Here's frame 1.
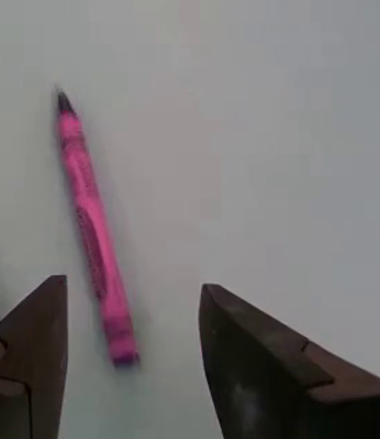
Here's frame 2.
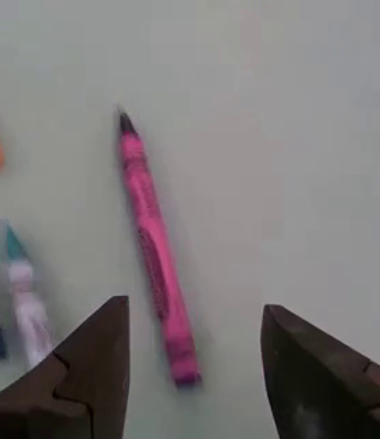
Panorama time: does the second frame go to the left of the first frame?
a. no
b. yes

b

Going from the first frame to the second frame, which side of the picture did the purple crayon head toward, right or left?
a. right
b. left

a

